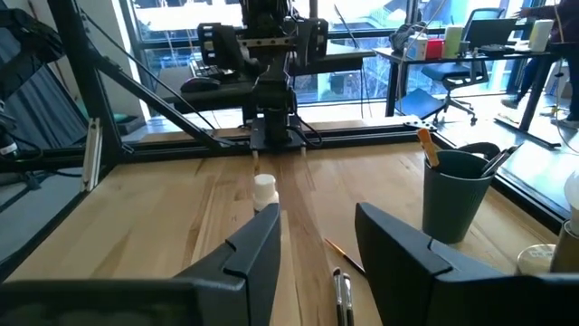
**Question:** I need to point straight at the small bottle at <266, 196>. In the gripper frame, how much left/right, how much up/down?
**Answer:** 4.7 centimeters to the left, then 11.1 centimeters down.

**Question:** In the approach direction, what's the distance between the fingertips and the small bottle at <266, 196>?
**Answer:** Roughly 22.9 centimeters.

